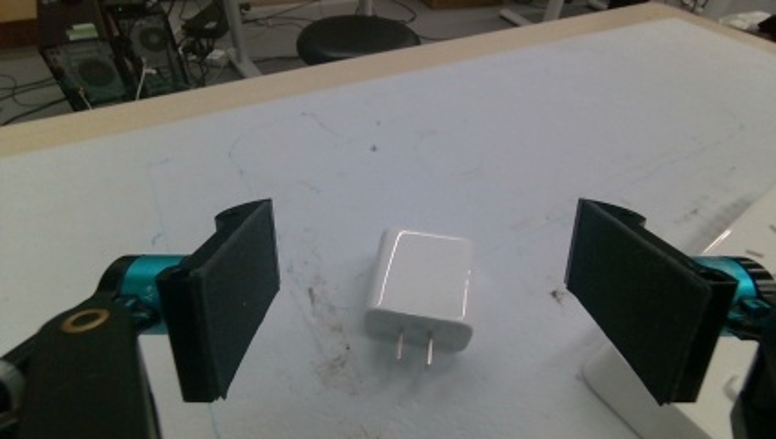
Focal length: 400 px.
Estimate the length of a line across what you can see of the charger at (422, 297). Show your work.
Actual size ≈ 5.3 cm
Opposite edges: (415, 344), (432, 234)
Size in pixels = sqrt((432 - 415)^2 + (344 - 234)^2) = 111 px
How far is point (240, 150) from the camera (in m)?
0.276
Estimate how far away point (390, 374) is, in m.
0.175
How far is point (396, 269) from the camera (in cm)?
18.1
